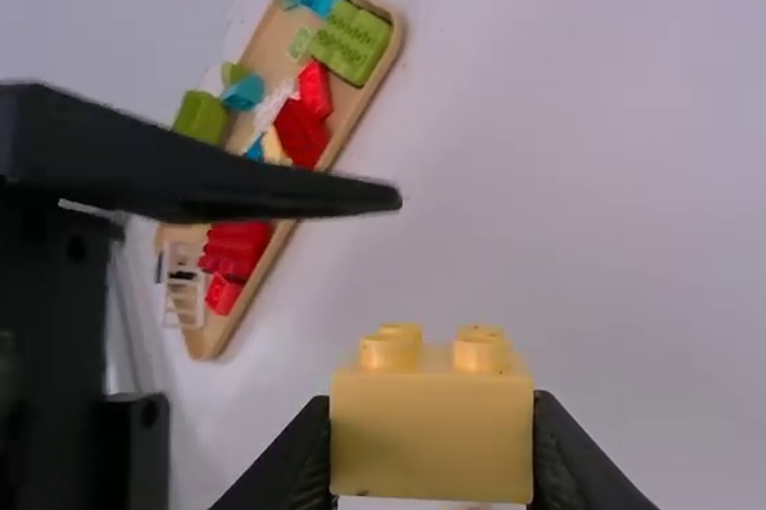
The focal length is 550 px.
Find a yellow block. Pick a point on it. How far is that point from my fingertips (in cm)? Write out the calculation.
Where the fingertips would meet: pixel (430, 424), depth ≈ 9.5 cm
Yellow block: pixel (432, 419), depth ≈ 8.5 cm
Forward = object depth - fingertip depth = 8.5 - 9.5 = -1.0 cm
Right of the fingertips ≈ 0.0 cm
Down from the fingertips ≈ -0.5 cm
Straight-line distance = √(forward² + right² + down²) = √((-1.0)² + 0.0² + (-0.5)²) = 1.1 cm
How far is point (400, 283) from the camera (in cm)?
37.8
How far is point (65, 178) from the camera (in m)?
0.106
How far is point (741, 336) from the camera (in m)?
0.230
